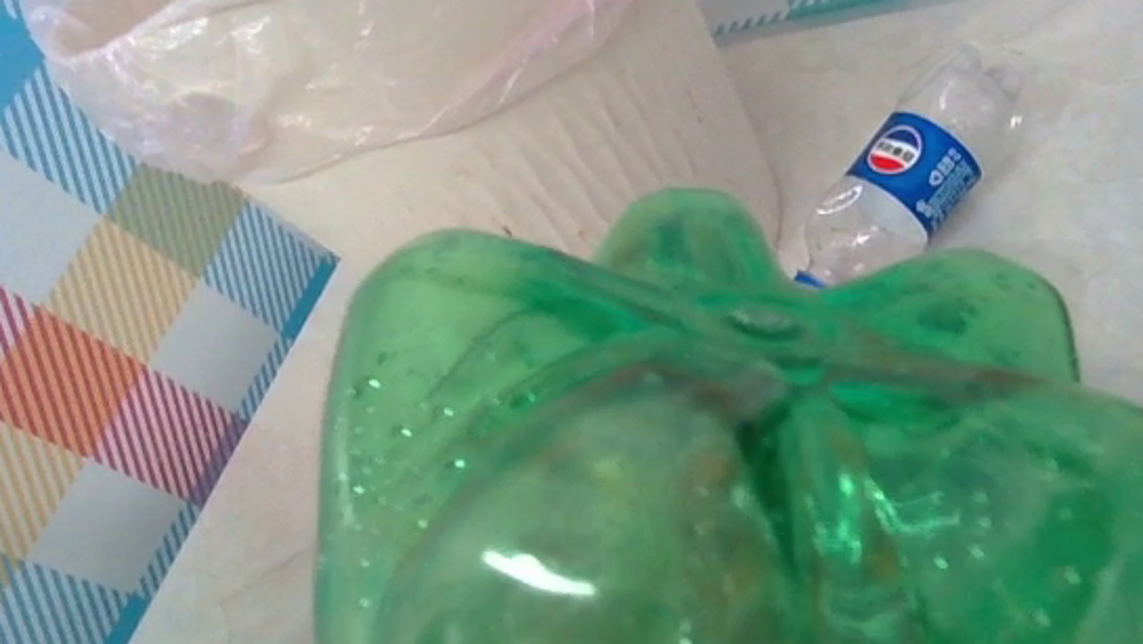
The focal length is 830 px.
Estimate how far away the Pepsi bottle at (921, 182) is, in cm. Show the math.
Actual span ≈ 5.3 cm
Endpoints: (871, 143), (954, 208)
Apparent span = √((954 − 871)² + (208 − 143)²) = 105 px
Distance = focal length × actual span / apparent span = 830 × 5.3 / 105 = 41.9 cm
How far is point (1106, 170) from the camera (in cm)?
41.3
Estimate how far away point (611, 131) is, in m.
0.362
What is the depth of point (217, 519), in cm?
65.9
